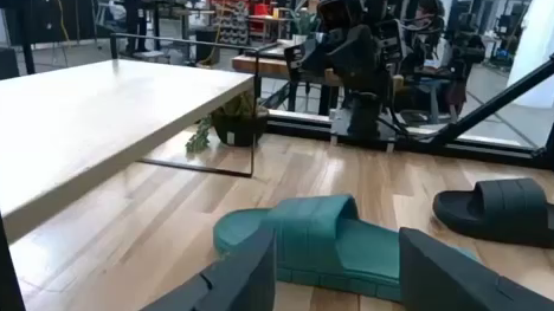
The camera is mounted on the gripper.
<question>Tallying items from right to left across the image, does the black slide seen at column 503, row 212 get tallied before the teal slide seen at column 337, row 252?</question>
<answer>Yes.</answer>
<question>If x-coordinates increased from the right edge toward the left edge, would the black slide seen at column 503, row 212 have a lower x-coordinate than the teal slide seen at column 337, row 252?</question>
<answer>Yes.</answer>
